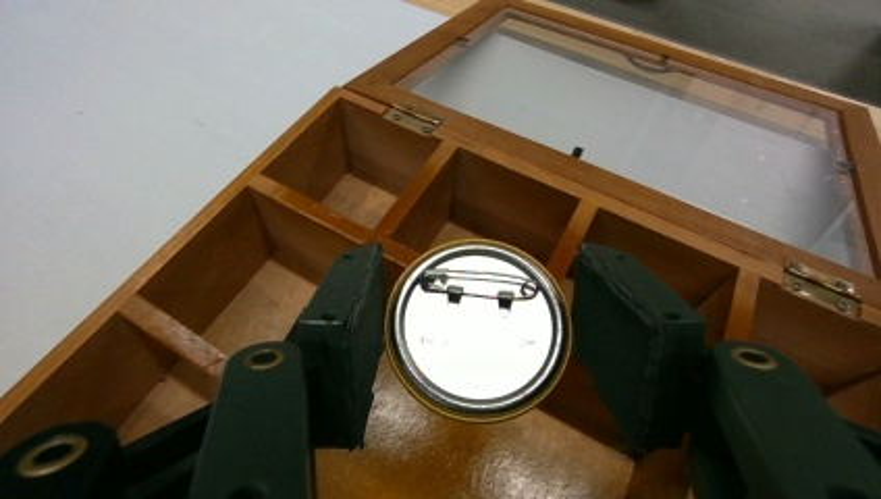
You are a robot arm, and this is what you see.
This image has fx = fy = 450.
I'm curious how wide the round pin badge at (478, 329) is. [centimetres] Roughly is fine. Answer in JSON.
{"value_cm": 4}
